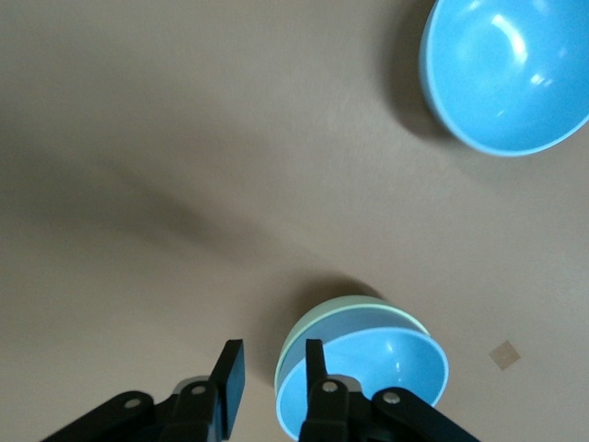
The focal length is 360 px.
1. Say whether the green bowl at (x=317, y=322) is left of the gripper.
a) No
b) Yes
a)
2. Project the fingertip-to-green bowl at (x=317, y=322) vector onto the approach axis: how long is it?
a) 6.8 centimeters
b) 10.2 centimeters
b)
